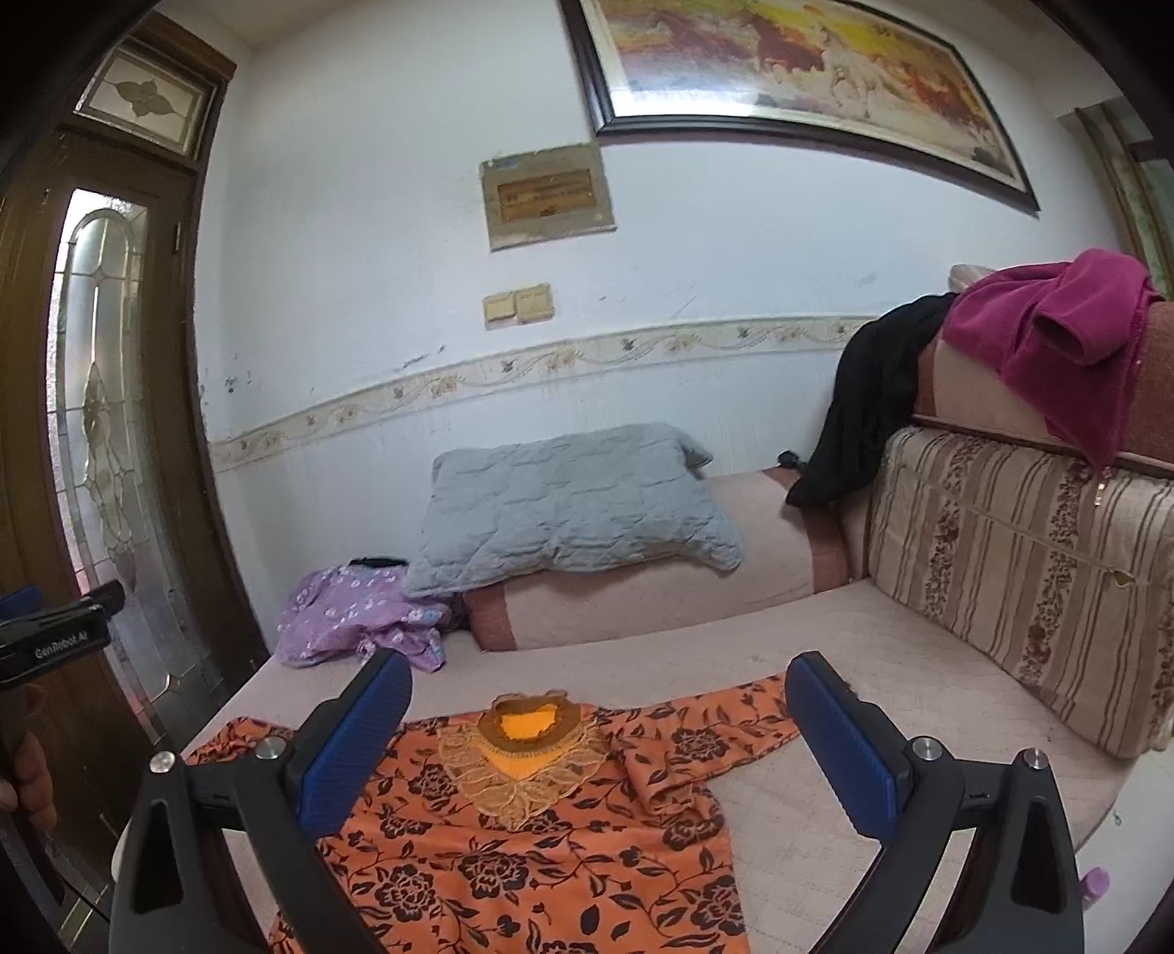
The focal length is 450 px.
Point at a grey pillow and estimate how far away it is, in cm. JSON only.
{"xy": [593, 501], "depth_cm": 82.4}
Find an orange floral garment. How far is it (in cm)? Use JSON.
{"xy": [629, 862], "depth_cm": 33.8}
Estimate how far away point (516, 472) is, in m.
0.928
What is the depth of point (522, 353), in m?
1.033
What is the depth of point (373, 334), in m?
1.012
